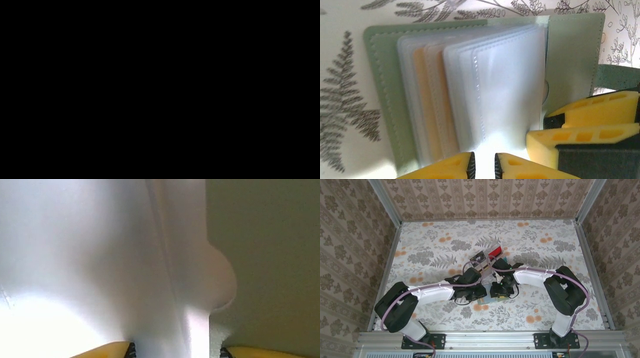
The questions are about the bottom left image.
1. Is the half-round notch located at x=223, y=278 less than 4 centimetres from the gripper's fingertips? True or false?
true
